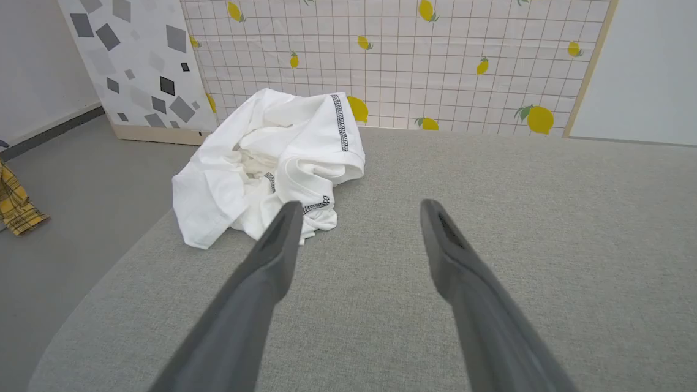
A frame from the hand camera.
Say how much deeper the spot at pixel (364, 195) sits than the spot at pixel (328, 237). Report lengths in centimetres. Round it. Don't use digits.
=> five centimetres
Say how much deeper the spot at pixel (27, 61) sits than the spot at pixel (366, 277). Report lengths in centimetres. Round it. Don't use digits.
=> ninety-six centimetres
Say how much deeper the spot at pixel (104, 82) sits than the spot at pixel (421, 269). Report lengths in centimetres. Round it. Don't use digits.
=> ninety centimetres
Camera-to-spot at pixel (405, 286) range? Report lengths in centimetres. Round it. Don't use digits.
=> twenty-six centimetres
How far is the spot at pixel (27, 61) away from the spot at pixel (364, 195)? Report lengths in centimetres. Round it. Don't use digits.
=> one hundred seventy-nine centimetres
